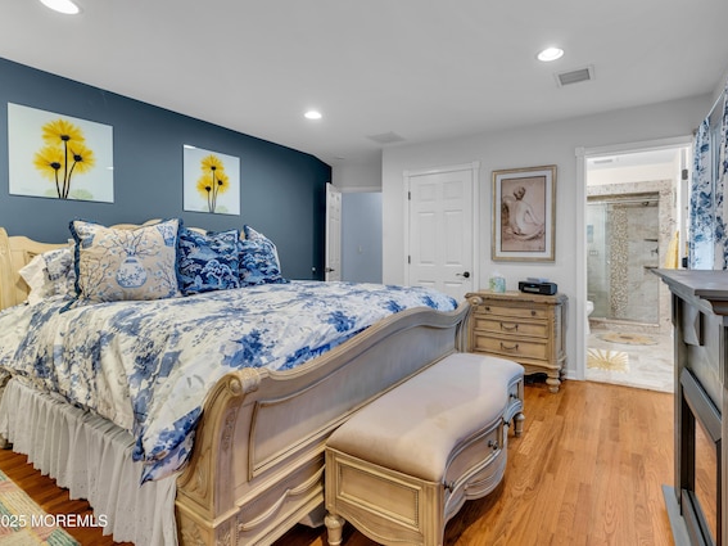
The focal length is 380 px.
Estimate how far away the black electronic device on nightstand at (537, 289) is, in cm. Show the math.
Edge pixels: (517, 287), (557, 289)
True size ≈ 35.6 cm
Apparent size = sqrt((557 - 517)^2 + (289 - 287)^2) = 40 px
Distance = focal length * true size / apparent size = 380 * 35.6 / 40 = 338.2 cm
